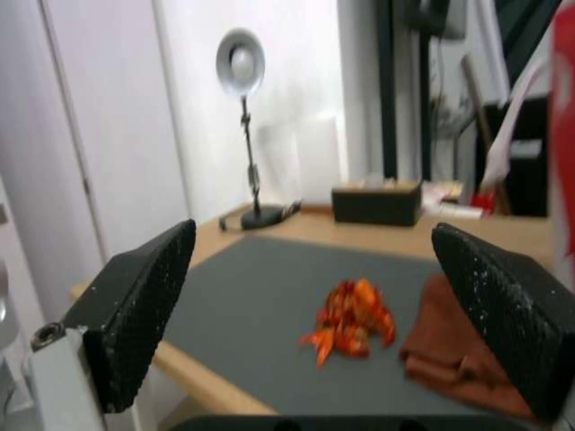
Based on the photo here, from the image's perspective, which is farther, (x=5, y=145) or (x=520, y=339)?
(x=5, y=145)

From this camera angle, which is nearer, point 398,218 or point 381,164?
point 398,218

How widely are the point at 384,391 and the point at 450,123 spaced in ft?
5.938

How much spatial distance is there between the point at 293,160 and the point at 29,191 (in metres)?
0.991

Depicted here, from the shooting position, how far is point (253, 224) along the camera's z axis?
0.952 metres

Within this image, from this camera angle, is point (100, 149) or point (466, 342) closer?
point (466, 342)

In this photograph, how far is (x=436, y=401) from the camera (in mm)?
321

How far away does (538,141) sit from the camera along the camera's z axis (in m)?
2.067

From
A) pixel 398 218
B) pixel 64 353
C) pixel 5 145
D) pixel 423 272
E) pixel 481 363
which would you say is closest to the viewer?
pixel 64 353

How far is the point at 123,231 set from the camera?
1.264 m

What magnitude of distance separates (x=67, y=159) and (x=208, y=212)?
0.591m

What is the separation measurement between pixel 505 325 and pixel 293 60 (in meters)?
0.988

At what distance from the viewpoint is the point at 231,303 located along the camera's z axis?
57.7cm

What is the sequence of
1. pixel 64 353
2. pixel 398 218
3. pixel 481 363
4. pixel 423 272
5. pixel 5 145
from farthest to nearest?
pixel 5 145 → pixel 398 218 → pixel 423 272 → pixel 481 363 → pixel 64 353

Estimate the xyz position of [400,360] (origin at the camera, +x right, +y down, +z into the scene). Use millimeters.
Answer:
(146, 140, 382)

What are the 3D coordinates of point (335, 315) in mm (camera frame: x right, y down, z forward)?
(72, 113, 455)

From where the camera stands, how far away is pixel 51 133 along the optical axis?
1.087 metres

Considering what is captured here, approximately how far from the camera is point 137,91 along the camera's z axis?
128.5 centimetres

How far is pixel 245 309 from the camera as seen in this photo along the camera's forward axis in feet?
1.794

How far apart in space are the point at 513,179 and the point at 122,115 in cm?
262.0

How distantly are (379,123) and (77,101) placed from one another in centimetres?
117.2

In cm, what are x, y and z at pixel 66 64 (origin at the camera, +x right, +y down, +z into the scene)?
(-84.9, -44.3, 109.5)

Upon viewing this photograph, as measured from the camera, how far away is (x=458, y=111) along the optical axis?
2010mm
